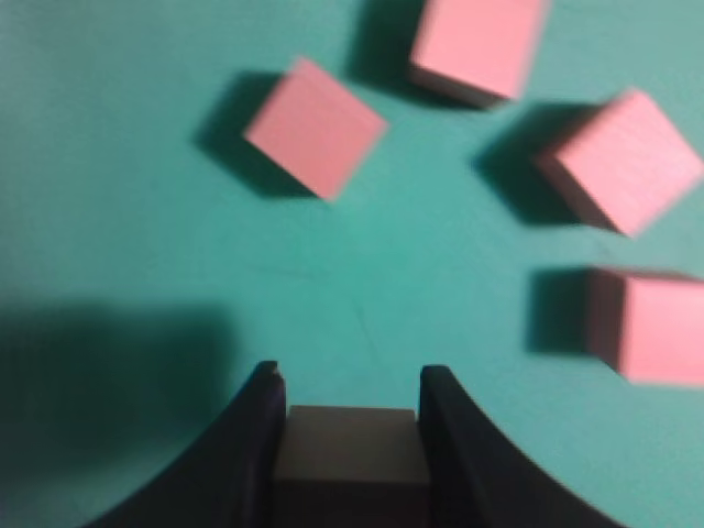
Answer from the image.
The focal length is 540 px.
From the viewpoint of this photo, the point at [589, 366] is 7.7 in away.
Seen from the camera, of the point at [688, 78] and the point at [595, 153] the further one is the point at [688, 78].
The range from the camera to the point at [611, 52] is 7.2 in.
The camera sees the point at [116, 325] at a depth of 7.8 in.
